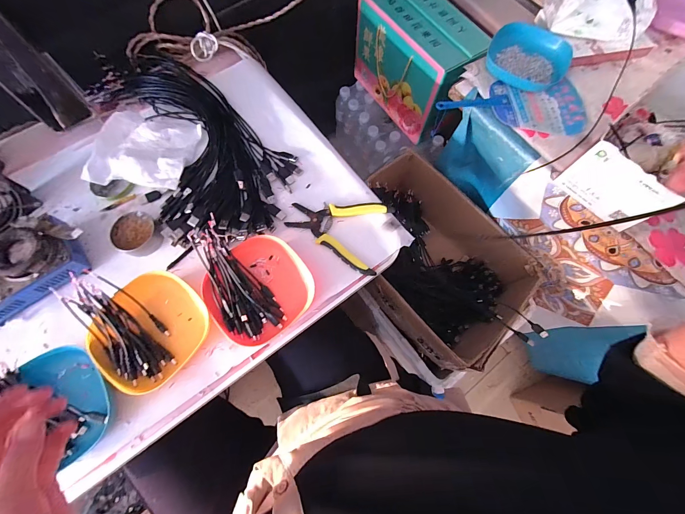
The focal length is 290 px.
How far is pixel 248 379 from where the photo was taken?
824 millimetres

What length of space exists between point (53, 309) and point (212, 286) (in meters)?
0.251

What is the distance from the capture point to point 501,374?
0.864m

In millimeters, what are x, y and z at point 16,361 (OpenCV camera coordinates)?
(-419, 134, 373)

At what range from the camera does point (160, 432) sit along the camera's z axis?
0.374m

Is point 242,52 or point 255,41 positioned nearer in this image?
point 242,52

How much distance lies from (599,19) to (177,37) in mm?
764

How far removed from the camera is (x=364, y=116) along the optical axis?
88.8 centimetres

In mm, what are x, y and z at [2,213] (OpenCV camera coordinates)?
(-518, -66, 443)

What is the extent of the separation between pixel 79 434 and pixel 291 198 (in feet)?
1.372

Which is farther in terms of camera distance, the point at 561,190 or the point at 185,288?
the point at 561,190

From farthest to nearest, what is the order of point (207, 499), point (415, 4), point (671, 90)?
point (415, 4)
point (671, 90)
point (207, 499)

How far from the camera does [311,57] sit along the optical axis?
84.5cm

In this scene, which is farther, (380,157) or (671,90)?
(380,157)

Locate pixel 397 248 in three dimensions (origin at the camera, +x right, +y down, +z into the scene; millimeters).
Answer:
(86, -14, 450)

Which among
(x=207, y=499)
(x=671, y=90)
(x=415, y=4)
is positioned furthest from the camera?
(x=415, y=4)

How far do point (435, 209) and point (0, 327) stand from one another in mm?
846

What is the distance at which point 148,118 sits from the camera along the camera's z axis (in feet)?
1.695

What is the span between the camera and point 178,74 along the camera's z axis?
0.541m

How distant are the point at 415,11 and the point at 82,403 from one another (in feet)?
3.214

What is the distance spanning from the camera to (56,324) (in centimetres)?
42.1

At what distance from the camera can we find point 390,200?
73.1cm

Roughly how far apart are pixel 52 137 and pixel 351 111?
0.713 metres
